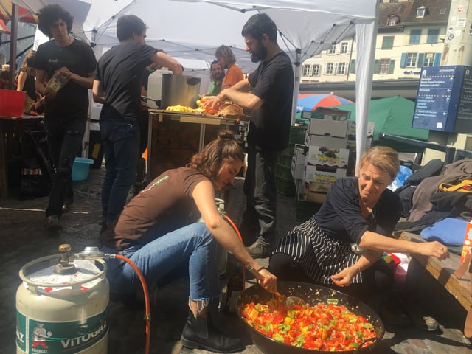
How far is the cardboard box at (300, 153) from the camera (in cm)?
600.4
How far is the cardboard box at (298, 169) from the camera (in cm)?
598.8
